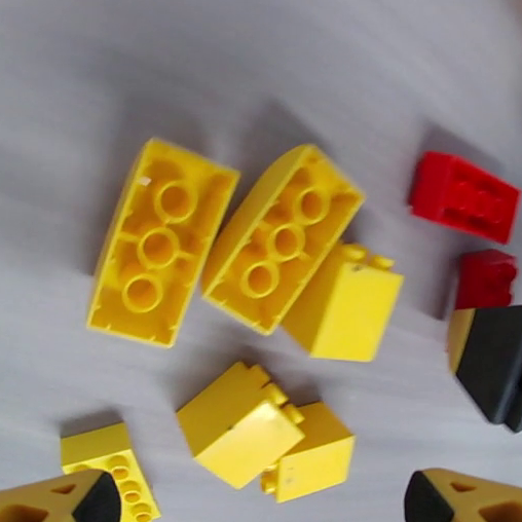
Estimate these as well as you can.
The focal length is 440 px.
Input: Which is nearer the left edge of the frame, the yellow lego seen at (302,202) or the larger red lego seen at (456,194)?
Output: the yellow lego
Input: Between the claim that the larger red lego seen at (456,194) is further left than the yellow lego seen at (302,202) and the claim that the yellow lego seen at (302,202) is further left than the larger red lego seen at (456,194), which is correct, the second claim or the first claim?
Output: the second claim
